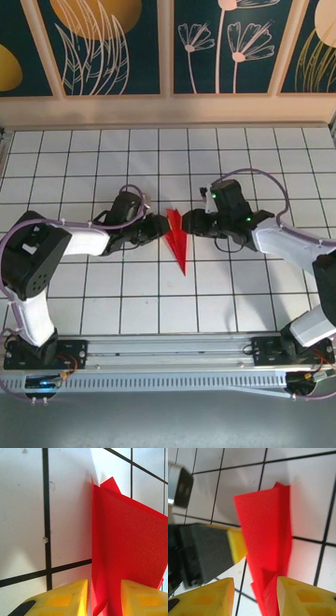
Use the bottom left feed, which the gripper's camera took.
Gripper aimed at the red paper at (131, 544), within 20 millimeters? No
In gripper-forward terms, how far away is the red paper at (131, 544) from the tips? In the gripper's forward direction, the gap from the tips to the red paper at (131, 544) measures 0.7 centimeters.
